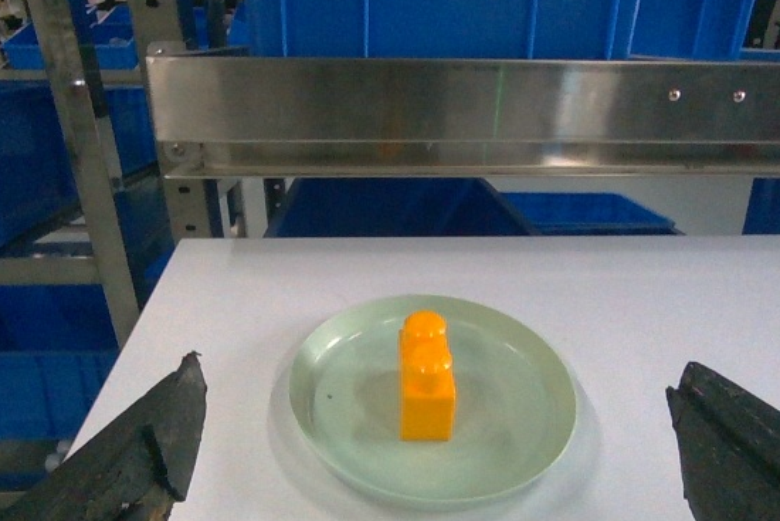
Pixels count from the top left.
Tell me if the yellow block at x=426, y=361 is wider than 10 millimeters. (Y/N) Y.
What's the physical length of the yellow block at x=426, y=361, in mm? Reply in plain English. I'd put the yellow block at x=426, y=361 at 76 millimeters.
